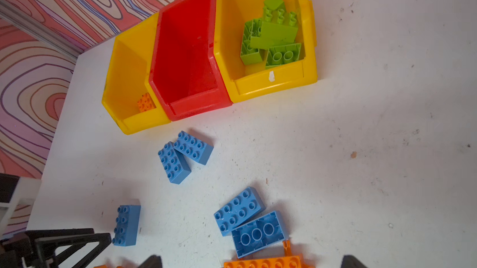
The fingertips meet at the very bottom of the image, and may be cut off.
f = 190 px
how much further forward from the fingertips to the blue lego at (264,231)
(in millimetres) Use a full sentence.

Only counting the approach direction, the blue lego at (264,231) is forward of the fingertip plane by 104 mm.

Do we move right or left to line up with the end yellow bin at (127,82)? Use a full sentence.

Relative to the gripper, the end yellow bin at (127,82) is on the left.

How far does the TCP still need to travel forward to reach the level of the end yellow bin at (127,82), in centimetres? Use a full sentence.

The gripper's remaining advance to be level with the end yellow bin at (127,82) is 34.7 cm.

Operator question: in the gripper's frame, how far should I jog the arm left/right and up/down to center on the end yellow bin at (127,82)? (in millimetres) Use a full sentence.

The in-plane displacement from the gripper axis to the end yellow bin at (127,82) amounts to 256 mm to the left and 40 mm up.

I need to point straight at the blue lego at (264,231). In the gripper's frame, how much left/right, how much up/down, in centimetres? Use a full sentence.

In the gripper's frame, pointing the fingers straight at the blue lego at (264,231) calls for a shift of 1.3 cm to the right and 8.7 cm down.

